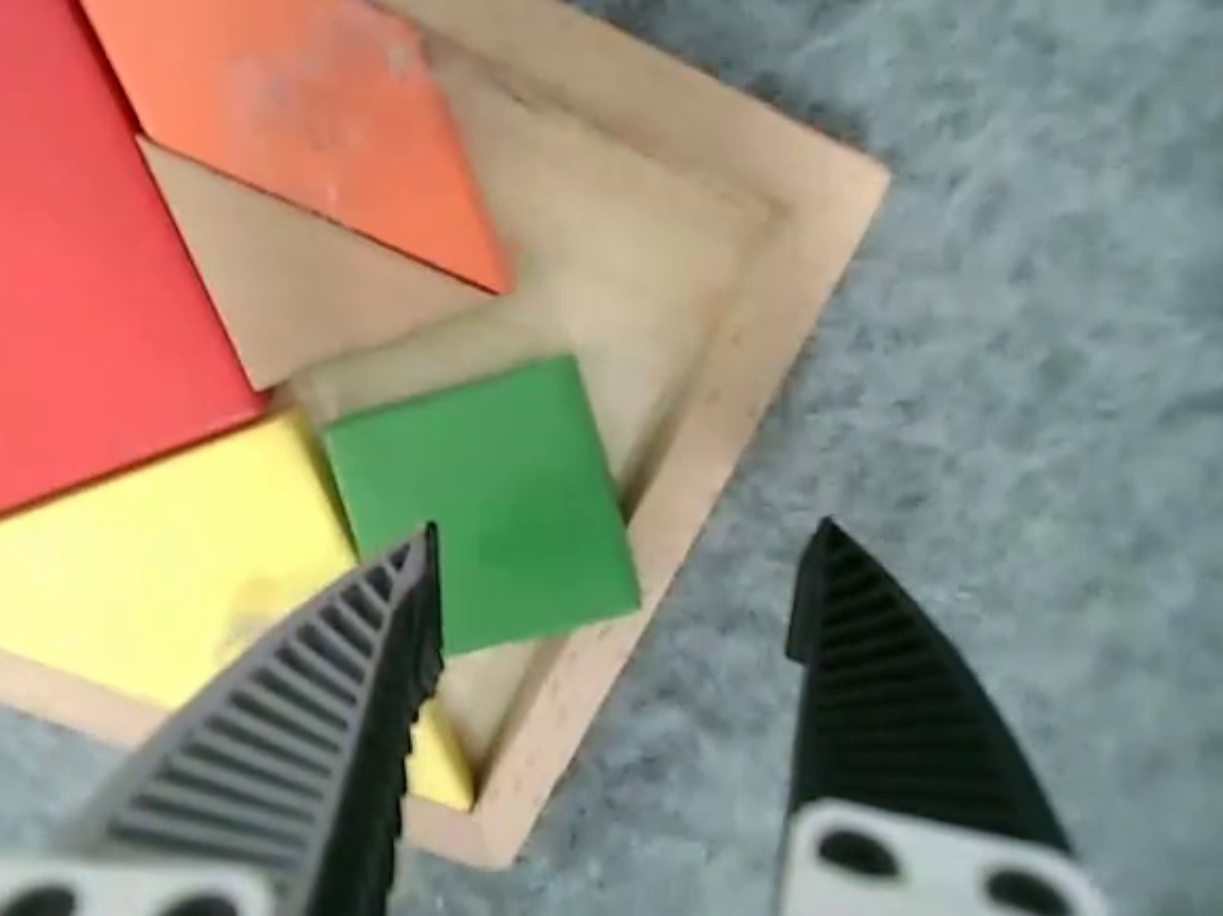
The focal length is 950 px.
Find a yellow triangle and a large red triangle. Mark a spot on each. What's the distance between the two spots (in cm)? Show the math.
Yellow triangle: at (121, 570), depth ~ 13.4 cm
Large red triangle: at (17, 307), depth ~ 12.3 cm
Gap across the image ~ 3.6 cm
Depth gap = 13.4 - 12.3 = 1.1 cm
Total distance = sqrt(gap across the image**2 + depth gap**2) = sqrt(3.6**2 + 1.1**2) = 3.8 cm
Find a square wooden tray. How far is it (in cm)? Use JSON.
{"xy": [802, 244], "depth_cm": 12.4}
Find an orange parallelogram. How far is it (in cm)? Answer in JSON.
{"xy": [295, 94], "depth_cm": 11.7}
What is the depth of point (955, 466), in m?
0.144
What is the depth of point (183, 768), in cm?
8.4
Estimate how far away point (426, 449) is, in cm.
13.0
